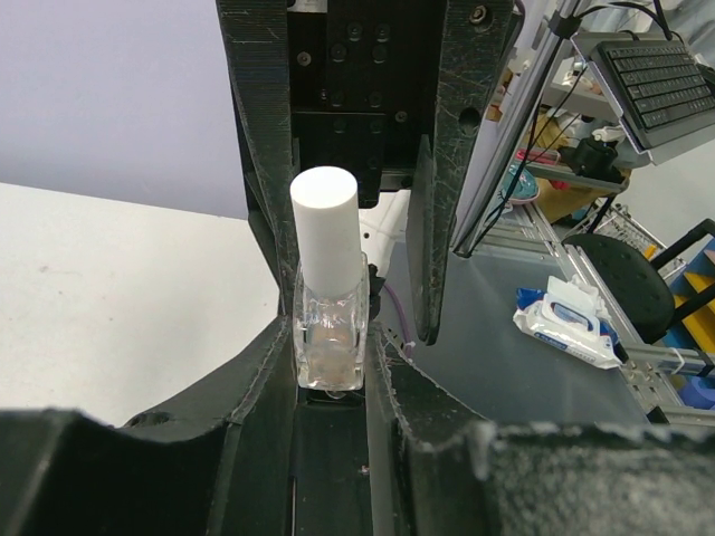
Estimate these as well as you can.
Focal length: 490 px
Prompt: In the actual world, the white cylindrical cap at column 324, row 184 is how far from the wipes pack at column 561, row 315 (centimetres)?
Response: around 74 centimetres

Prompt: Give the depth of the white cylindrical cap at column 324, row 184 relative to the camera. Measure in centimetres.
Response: around 11 centimetres

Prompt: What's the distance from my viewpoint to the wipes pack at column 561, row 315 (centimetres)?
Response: around 76 centimetres

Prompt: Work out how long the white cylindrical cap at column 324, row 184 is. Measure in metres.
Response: around 0.03 metres

